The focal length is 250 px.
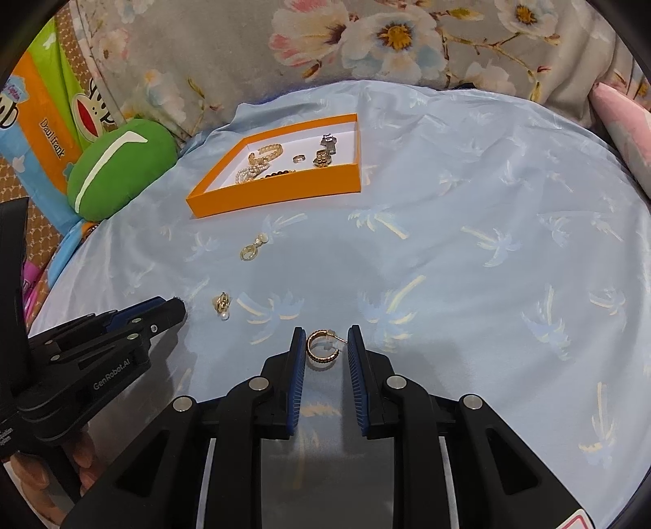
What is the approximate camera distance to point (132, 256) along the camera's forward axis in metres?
0.268

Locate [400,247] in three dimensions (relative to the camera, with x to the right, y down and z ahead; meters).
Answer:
(0.054, -0.019, 0.178)

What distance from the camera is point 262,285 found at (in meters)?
0.182

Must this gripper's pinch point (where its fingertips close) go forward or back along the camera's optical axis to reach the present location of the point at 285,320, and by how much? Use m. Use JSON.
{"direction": "forward", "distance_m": 0.027}

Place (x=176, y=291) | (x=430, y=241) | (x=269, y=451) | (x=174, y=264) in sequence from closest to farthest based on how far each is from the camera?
(x=269, y=451) < (x=430, y=241) < (x=176, y=291) < (x=174, y=264)

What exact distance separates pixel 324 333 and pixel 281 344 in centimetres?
2.7

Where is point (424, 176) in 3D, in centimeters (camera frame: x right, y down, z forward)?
(10.2, -10.2, 23.7)

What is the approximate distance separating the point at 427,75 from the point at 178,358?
634 mm

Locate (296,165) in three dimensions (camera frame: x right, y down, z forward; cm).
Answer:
(-4.2, -14.8, 31.8)

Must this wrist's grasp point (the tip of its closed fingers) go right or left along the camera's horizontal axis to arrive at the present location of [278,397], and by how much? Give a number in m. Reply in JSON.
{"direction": "left", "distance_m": 0.017}

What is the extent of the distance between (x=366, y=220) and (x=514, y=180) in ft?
0.596

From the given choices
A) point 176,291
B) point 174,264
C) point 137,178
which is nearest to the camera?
point 176,291

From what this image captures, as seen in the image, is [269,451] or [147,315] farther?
[147,315]

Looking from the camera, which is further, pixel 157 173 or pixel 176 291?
pixel 157 173

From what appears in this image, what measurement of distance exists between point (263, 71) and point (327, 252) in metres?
0.516

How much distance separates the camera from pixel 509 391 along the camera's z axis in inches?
3.69

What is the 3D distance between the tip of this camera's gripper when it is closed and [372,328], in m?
0.027

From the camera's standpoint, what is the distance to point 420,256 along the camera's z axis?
0.168 meters

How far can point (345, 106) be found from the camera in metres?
0.389

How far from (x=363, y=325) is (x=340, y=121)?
1.156 feet

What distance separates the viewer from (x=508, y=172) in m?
0.213

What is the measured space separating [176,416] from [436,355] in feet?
0.396

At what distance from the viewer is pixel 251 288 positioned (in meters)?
0.181

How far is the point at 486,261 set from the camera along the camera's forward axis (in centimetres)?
15.2

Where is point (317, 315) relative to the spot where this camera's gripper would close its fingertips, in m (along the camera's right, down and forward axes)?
(-0.007, -0.011, 0.025)

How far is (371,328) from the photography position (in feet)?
0.459

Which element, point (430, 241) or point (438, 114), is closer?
point (430, 241)
